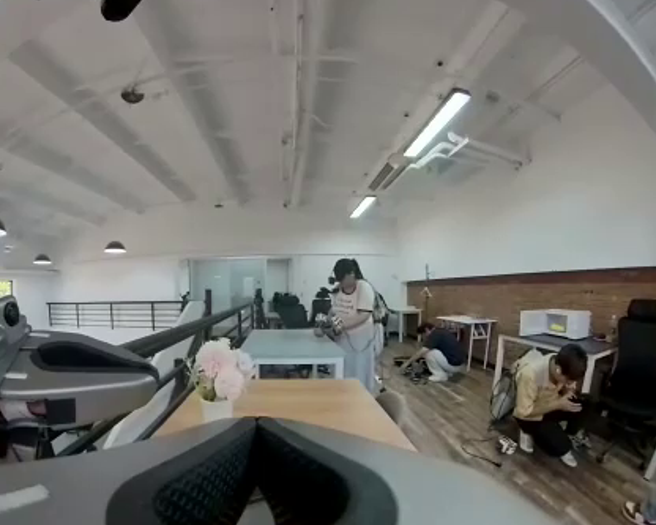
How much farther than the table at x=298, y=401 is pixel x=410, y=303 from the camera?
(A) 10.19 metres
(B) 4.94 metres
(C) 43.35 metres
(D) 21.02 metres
B
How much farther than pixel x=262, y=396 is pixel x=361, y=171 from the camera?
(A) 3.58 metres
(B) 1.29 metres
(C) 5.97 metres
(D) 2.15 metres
A
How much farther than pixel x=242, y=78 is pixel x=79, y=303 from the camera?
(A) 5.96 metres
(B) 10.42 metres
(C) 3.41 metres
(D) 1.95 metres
D
